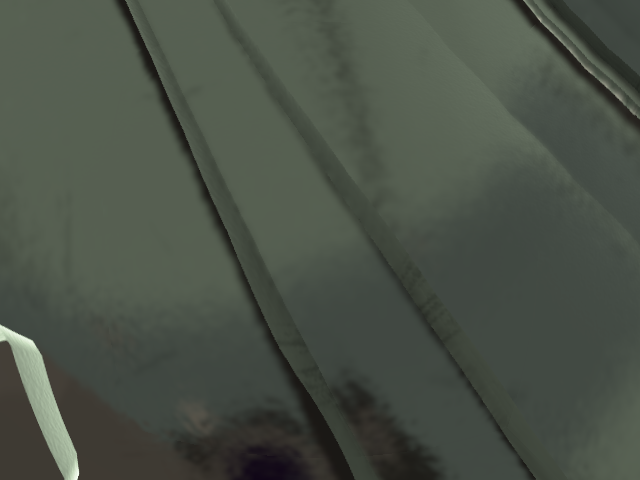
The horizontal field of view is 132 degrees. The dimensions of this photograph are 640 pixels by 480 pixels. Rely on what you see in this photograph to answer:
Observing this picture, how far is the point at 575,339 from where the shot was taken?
0.055 feet

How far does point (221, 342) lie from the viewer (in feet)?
0.066

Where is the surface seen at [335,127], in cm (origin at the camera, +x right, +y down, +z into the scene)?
(0.2, -1.3, 3.0)

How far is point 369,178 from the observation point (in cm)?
2.9

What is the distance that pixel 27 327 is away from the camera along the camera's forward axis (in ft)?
0.043

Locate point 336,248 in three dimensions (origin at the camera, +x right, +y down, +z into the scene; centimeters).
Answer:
(0.2, 0.1, 2.5)

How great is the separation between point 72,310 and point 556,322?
0.044 m

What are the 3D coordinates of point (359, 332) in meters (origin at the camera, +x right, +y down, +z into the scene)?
(0.003, 0.008, 0.022)

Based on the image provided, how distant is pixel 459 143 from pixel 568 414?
3.2cm

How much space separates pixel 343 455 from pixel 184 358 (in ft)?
0.046

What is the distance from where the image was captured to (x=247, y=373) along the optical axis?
0.019 m

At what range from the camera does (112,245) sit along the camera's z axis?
21mm

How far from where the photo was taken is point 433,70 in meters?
0.034

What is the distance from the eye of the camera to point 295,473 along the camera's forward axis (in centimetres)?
1.4

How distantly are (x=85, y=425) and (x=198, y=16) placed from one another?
1.90 inches

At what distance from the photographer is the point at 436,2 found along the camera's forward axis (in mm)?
34

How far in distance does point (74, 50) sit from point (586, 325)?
67 mm
